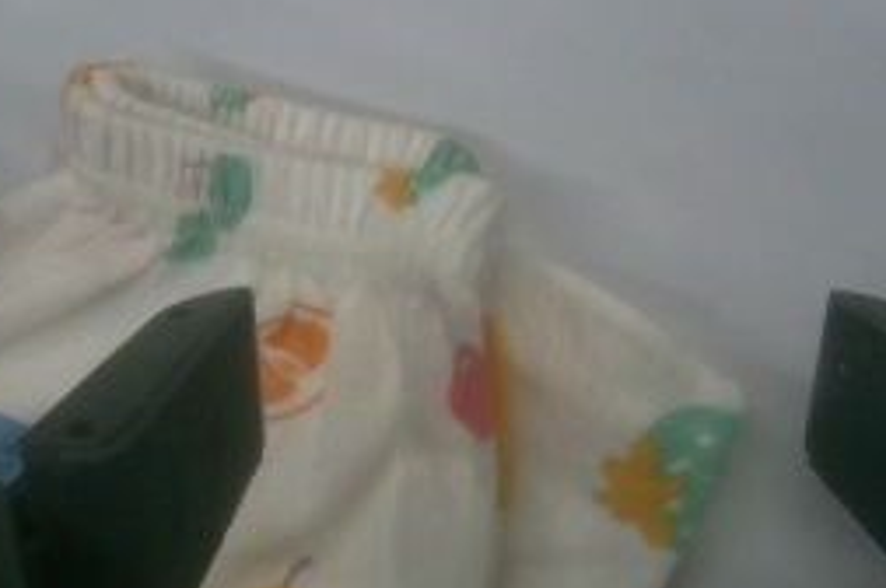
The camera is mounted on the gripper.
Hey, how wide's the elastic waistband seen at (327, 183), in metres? 0.031 metres
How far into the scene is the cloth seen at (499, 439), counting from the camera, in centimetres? 11.4 centimetres
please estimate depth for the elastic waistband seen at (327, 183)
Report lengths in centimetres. 13.4 centimetres
